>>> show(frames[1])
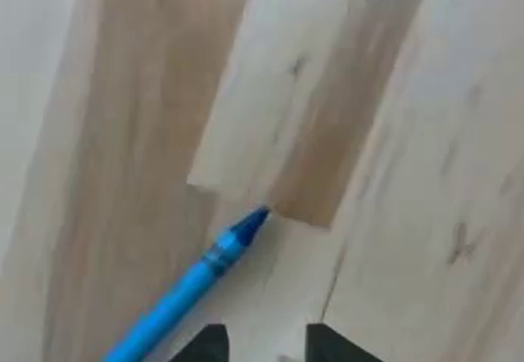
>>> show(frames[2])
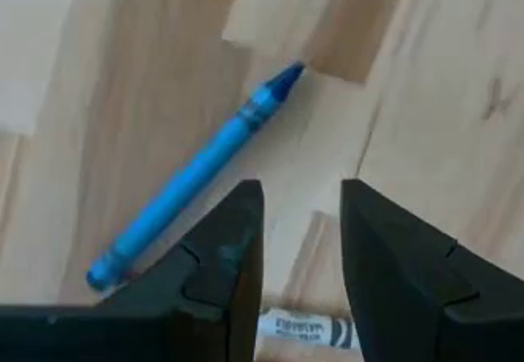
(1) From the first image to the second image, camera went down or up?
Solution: down
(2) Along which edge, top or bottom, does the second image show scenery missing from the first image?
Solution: bottom
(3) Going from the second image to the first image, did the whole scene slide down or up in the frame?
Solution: down
